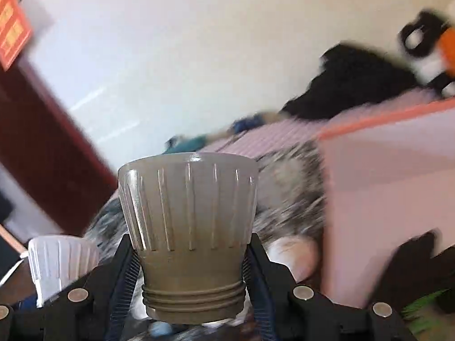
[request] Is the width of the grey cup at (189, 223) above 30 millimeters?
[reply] yep
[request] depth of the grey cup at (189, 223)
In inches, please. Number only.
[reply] 3.8
